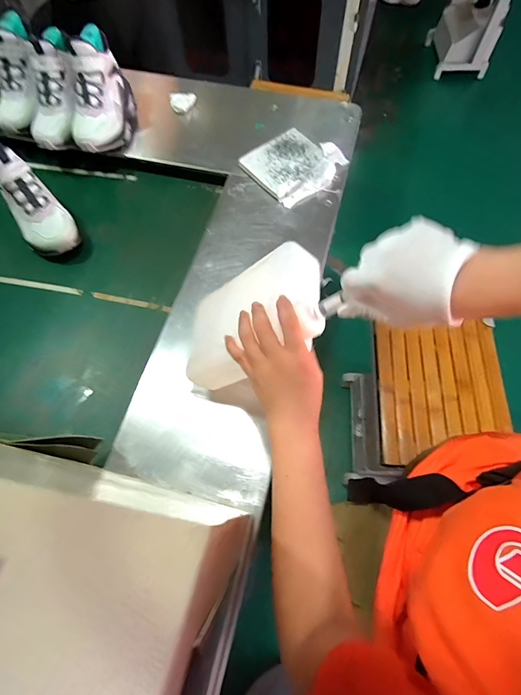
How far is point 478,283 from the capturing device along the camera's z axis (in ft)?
0.943

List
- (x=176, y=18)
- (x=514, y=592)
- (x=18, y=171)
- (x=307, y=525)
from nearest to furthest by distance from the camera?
1. (x=514, y=592)
2. (x=307, y=525)
3. (x=18, y=171)
4. (x=176, y=18)

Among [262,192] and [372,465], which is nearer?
[262,192]

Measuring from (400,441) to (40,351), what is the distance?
2.412 feet

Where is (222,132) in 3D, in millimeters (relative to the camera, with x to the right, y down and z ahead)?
(-90, -508, 844)

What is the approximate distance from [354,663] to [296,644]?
3.27 inches

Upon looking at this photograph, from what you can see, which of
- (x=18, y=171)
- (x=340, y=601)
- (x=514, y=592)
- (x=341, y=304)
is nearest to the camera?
(x=514, y=592)

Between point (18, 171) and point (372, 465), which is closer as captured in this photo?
point (18, 171)

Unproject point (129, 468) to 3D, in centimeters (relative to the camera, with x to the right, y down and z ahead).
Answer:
(-18.6, 17.2, 50.8)

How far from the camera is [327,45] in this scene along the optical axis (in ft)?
5.179

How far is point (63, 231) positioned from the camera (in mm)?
679

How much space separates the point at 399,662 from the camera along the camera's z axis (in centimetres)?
23.4

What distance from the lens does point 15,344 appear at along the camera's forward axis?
625mm

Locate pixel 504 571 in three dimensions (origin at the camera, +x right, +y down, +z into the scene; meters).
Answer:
(0.129, 0.119, 0.190)

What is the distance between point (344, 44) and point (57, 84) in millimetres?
1376

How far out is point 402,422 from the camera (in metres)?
0.797

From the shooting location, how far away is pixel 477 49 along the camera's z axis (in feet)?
6.409

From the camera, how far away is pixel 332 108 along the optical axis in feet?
2.689

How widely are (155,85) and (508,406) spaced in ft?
3.777

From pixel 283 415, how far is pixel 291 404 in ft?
0.044

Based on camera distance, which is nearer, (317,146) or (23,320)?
(23,320)

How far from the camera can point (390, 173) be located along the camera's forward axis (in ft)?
6.047

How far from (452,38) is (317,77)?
2.993 feet
